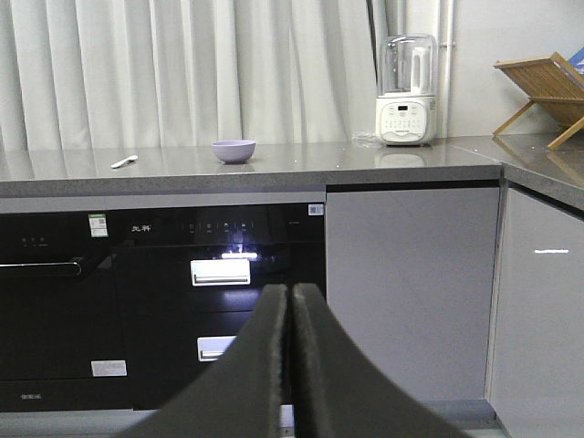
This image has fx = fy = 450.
Please compute the straight-line distance between the bowl near [230, 151] and the white blender near [406, 84]. Give it in metres. Just the number.
0.69
How far away from the viewer does the white blender near [406, 84] sit in metres? Just the number.
1.58
Determine the length of the white blender near [406, 84]. Give it in metres. Just the number.
0.37
